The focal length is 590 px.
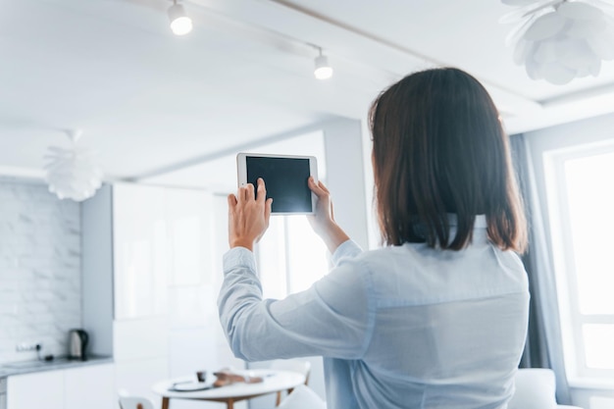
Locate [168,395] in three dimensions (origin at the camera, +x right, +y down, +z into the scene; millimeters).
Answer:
(-915, 1262, 3863)

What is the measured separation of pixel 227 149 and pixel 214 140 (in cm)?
28

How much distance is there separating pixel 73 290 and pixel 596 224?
14.8 ft

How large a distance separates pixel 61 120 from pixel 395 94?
338cm

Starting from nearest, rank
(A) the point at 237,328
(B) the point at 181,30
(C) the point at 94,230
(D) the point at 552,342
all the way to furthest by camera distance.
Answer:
1. (A) the point at 237,328
2. (B) the point at 181,30
3. (D) the point at 552,342
4. (C) the point at 94,230

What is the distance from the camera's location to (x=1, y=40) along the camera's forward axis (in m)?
2.54

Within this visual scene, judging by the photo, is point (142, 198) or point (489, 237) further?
point (142, 198)

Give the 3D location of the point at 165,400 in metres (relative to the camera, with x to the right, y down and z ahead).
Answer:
(-1.00, 1.38, 4.13)

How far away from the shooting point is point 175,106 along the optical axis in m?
3.58

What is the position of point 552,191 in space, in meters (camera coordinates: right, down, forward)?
(1.83, -0.10, 4.37)

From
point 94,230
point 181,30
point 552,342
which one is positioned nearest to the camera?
point 181,30

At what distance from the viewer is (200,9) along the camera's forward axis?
7.36 ft

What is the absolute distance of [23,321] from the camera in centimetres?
511

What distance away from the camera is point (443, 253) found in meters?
0.82

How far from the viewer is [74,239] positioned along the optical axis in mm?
5543

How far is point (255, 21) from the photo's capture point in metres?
2.32

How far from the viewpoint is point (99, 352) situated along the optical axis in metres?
5.16

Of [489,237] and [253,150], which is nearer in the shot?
[489,237]

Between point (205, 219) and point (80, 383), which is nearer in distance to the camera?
point (80, 383)

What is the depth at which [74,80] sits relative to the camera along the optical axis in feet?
10.1

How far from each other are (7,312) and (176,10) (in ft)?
13.1

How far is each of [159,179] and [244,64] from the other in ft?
9.83

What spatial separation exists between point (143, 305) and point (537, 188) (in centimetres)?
345
